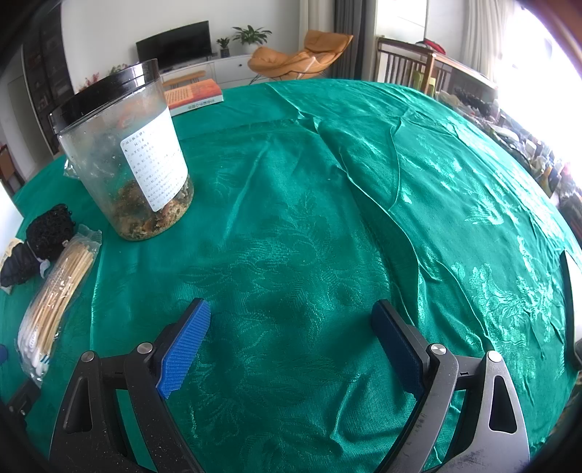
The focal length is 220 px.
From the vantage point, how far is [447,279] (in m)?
0.123

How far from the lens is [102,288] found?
0.402 ft

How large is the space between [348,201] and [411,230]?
54 mm

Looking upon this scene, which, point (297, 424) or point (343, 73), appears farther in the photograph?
point (343, 73)

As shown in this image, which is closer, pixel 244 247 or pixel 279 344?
pixel 279 344

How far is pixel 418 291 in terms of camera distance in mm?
115

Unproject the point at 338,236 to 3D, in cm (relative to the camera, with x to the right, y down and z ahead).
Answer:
(3.3, -0.3, 14.7)

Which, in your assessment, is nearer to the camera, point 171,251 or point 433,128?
point 171,251

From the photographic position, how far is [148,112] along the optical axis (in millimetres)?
99

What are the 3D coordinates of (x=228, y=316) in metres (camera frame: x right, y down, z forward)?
(-0.033, 0.041, 0.116)

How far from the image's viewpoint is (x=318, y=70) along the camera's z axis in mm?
1415

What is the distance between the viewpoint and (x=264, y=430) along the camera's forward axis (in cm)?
7.8

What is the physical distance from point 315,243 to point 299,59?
175.0cm

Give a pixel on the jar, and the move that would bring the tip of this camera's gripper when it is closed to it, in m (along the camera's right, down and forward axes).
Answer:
[125,153], offset (-0.097, -0.088, -0.029)

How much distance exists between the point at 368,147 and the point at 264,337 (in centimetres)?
21.2

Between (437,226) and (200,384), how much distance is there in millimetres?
195

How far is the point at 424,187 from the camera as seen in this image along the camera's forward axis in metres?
0.181

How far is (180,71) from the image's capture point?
1715 mm
